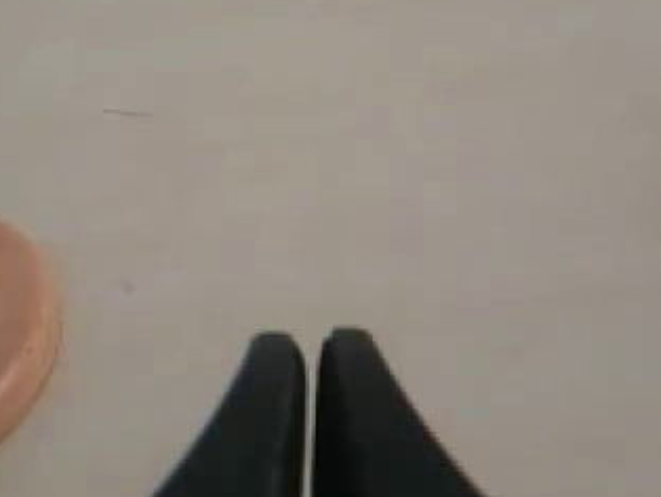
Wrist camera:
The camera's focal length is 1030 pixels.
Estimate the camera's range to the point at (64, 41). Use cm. about 54.4 cm
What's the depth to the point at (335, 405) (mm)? about 102 mm
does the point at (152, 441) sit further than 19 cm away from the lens yes
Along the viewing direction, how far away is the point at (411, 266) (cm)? about 38.5 cm
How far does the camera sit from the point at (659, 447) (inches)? about 12.5 in
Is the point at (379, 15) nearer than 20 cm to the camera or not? no
